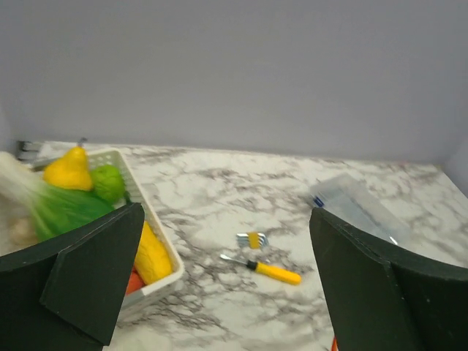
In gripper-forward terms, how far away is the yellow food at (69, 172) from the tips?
About 21.6 centimeters

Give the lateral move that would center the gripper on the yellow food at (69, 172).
Left by 25.8 centimeters

